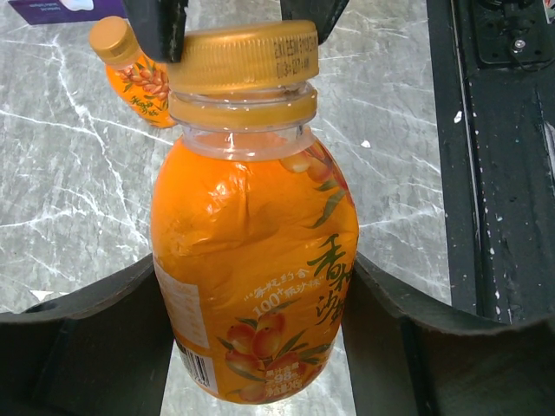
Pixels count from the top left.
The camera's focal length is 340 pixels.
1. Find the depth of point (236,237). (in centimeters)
8.6 centimeters
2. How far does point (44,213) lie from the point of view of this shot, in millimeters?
396 millimeters
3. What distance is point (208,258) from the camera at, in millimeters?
87 millimeters
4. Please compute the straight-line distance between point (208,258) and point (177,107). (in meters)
0.038 meters
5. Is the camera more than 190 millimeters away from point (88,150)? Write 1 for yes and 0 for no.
1
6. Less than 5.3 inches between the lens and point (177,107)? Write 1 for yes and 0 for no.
1
